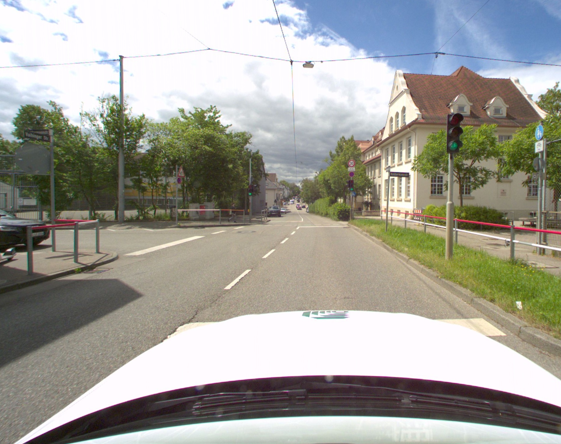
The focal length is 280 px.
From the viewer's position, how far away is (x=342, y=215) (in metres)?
25.0

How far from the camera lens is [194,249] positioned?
1046cm

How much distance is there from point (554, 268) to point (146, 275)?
9.05 meters

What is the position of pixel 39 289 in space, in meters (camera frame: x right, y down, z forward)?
(-4.39, 1.21, 6.12)

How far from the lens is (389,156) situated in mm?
33361

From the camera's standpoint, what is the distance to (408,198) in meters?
27.6

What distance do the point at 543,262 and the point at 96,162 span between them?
2399 centimetres

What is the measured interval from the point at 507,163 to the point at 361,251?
14.4 m

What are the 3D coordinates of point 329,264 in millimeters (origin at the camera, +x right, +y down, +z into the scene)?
(1277, 1039, 7136)

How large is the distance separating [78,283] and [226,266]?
9.51 ft

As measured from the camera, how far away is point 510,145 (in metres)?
15.4

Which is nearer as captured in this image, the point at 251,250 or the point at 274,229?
the point at 251,250

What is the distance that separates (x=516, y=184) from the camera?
2498 cm

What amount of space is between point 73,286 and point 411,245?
8.02 metres

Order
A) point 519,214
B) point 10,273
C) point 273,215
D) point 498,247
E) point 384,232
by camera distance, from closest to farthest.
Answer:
point 10,273
point 498,247
point 384,232
point 519,214
point 273,215

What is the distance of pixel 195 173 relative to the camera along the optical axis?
2517 cm

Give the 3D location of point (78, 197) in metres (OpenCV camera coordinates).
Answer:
(-13.42, -1.77, 21.49)

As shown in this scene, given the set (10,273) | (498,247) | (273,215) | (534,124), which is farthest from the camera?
(273,215)

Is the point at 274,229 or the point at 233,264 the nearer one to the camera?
the point at 233,264

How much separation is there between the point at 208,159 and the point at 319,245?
72.7 ft

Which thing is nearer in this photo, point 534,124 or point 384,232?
point 384,232

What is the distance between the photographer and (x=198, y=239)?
1320 centimetres

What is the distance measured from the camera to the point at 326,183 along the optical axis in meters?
32.1
